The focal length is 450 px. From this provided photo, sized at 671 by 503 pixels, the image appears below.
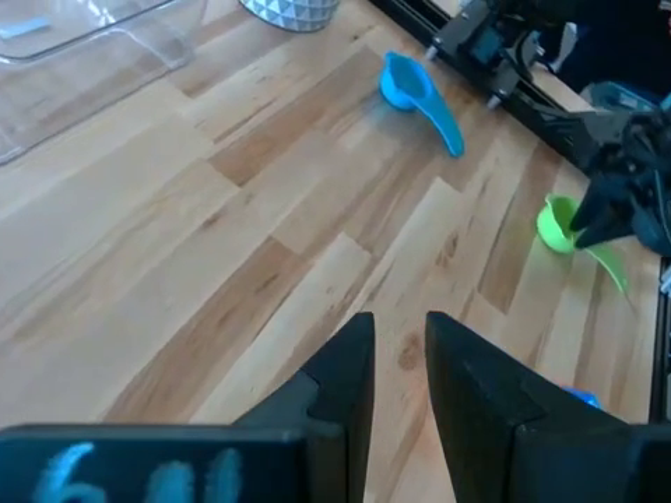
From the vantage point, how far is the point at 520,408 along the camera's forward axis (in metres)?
0.06

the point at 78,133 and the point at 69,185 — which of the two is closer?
the point at 69,185

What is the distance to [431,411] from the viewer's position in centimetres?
35.4

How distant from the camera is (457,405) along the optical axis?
0.08 metres

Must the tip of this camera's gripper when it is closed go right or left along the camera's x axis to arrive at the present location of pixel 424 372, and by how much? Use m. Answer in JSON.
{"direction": "right", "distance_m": 0.056}

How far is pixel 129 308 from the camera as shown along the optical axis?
31.2cm

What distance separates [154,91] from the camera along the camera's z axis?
407 mm

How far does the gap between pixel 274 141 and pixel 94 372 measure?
24.6cm

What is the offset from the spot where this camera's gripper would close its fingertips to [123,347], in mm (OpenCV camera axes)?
(-153, 42, 190)

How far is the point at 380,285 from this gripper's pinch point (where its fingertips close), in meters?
0.29

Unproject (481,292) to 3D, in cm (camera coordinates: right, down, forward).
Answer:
(14.3, 4.0, 43.4)

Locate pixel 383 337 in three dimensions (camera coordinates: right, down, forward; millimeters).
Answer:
(40, 71, 371)

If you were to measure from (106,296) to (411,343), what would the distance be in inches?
9.11

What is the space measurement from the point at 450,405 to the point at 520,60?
2.134 ft

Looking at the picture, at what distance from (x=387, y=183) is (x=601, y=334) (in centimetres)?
28.3

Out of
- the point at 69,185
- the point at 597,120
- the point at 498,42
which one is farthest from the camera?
the point at 498,42

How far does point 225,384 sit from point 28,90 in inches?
10.80

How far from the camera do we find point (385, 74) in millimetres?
507

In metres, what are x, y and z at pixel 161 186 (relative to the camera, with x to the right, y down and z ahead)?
(-0.136, -0.051, 0.365)

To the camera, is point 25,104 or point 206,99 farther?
point 206,99

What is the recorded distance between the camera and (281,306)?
35.2cm

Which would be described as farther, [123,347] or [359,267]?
[359,267]

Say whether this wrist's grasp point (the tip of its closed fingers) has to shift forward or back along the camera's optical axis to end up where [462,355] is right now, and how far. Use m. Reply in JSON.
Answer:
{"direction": "back", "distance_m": 0.029}

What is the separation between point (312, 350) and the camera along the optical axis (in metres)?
0.34

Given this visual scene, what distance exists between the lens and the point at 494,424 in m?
0.06

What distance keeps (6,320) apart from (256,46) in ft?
1.14

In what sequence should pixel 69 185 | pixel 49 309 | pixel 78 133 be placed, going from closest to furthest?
pixel 49 309 < pixel 69 185 < pixel 78 133
